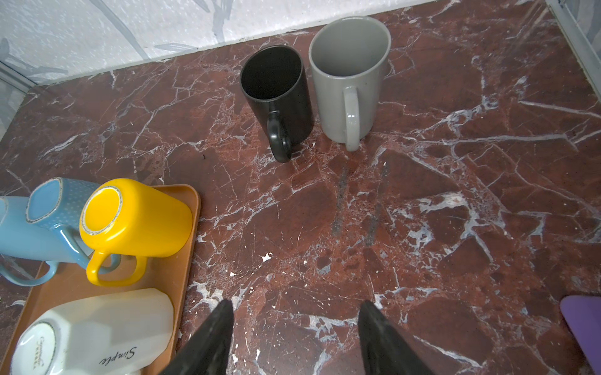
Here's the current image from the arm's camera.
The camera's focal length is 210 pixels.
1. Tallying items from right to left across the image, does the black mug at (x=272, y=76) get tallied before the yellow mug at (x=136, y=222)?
yes
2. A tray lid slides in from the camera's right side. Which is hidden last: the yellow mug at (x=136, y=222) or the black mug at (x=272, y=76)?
the yellow mug
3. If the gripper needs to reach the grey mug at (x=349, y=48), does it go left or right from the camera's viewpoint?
right
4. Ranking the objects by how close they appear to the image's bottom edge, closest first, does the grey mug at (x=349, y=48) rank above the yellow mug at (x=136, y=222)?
no
